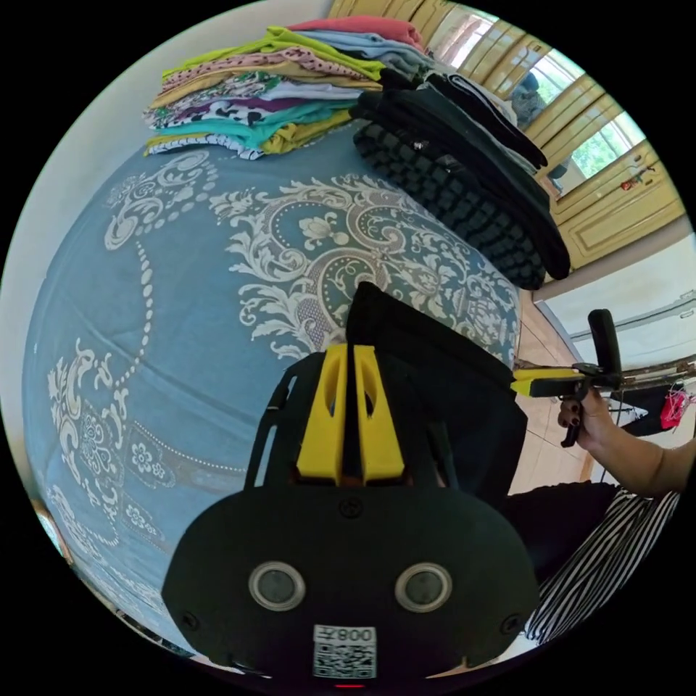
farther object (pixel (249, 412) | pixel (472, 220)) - pixel (472, 220)
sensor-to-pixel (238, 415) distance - 0.19 m
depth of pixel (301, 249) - 0.22 m
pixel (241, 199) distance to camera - 0.22 m
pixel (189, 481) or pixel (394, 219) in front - pixel (189, 481)
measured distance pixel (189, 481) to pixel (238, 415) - 0.11 m
